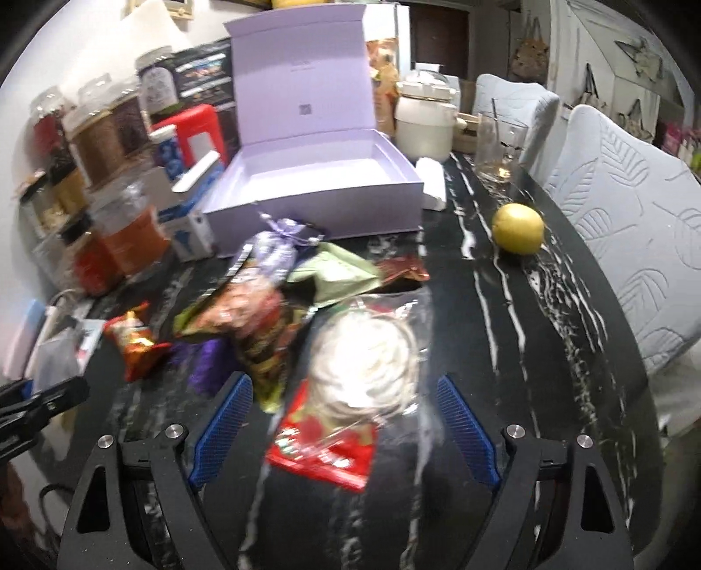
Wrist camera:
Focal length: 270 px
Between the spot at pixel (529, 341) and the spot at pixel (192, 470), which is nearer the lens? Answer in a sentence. The spot at pixel (192, 470) is nearer.
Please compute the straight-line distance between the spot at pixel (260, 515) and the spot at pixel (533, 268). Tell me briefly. 0.320 metres or so.
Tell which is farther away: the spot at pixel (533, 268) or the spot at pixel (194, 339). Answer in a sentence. The spot at pixel (533, 268) is farther.
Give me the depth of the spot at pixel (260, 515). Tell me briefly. About 0.117 metres.
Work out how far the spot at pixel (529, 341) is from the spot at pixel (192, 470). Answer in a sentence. It's about 0.232 metres.
